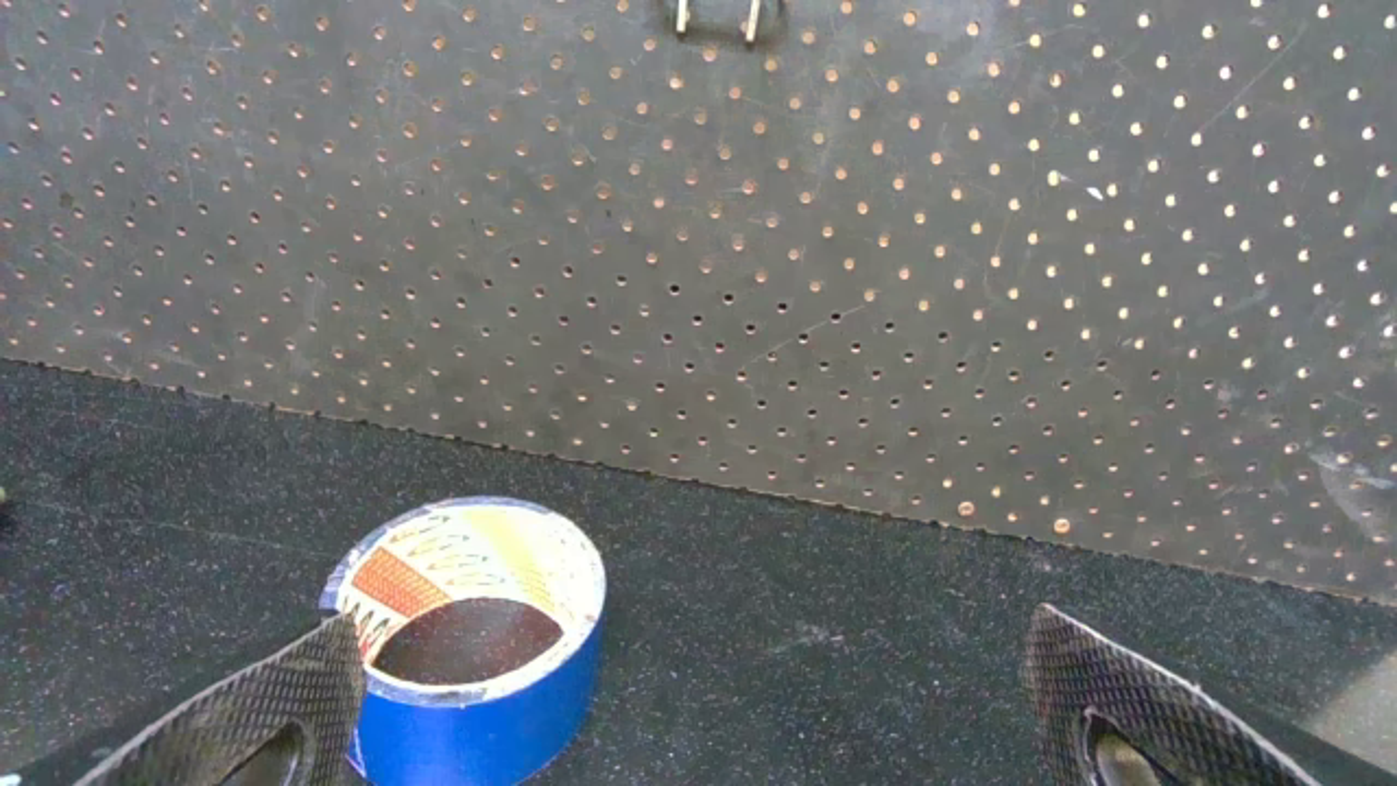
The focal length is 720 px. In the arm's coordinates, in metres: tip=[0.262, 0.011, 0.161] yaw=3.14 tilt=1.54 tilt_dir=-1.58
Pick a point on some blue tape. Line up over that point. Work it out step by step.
Blue tape: pixel (472, 625)
Going straight down, the gripper lands: below the image
Error right in the image: about -0.068 m
Error up in the image: about 0.128 m
Image right, in the arm's axes = (cos(yaw), sin(yaw)) = (cos(3.14), sin(3.14)) = (-1.000, 0.002)
Image up, in the arm's axes = (-sin(yaw), cos(yaw)) = (-0.002, -1.000)
Move = error right * image right + error up * image up = -0.068 * (-1.000, 0.002) + 0.128 * (-0.002, -1.000) = (0.068, -0.128) m
Goal = tip + move = (0.262, 0.011) + (0.068, -0.128) = (0.330, -0.117) m
Length of the move = sqrt(0.068^2 + (-0.128)^2) = 0.145 m
Already lined up (within 0.02 m)? 0.145 >= 0.02, so no
